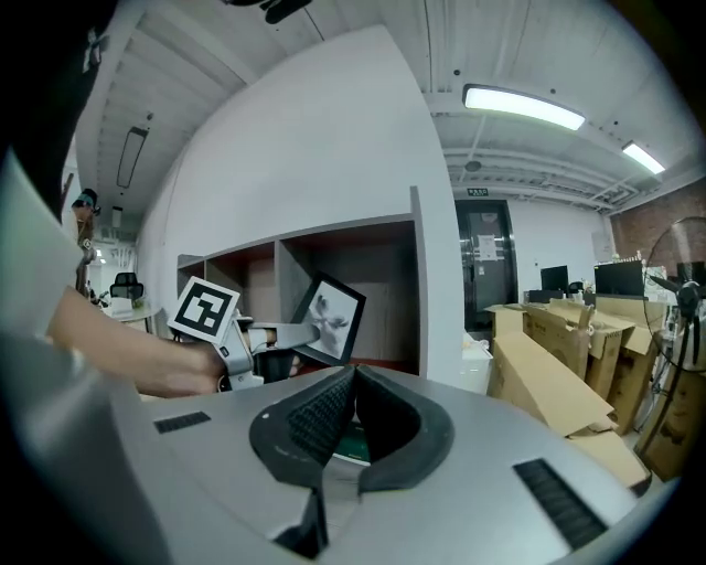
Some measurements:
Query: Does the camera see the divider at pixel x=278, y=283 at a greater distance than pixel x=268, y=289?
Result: No
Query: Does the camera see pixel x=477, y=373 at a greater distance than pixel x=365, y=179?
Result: Yes
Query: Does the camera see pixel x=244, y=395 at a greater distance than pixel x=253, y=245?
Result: No
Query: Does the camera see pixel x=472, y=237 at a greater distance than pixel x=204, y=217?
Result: Yes
